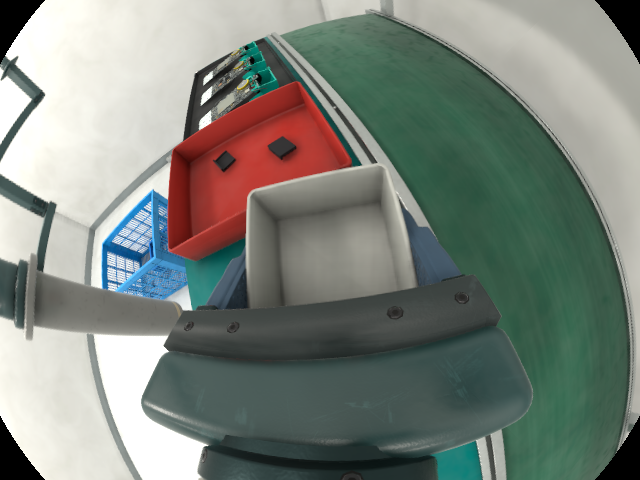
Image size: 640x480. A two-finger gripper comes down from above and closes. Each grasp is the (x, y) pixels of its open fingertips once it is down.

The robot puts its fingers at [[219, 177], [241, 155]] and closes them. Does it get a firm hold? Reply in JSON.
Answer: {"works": false, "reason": "slips"}

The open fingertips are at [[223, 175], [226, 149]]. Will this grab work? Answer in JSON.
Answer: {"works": false, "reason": "slips"}

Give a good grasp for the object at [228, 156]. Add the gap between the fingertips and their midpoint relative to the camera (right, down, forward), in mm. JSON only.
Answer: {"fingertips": [[212, 174], [237, 150]], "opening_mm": 47, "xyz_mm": [-129, -106, 268]}

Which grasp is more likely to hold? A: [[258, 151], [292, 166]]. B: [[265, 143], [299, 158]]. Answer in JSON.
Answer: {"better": "B", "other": "slips"}

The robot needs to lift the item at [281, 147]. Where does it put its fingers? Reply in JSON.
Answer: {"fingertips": [[267, 160], [297, 137]]}

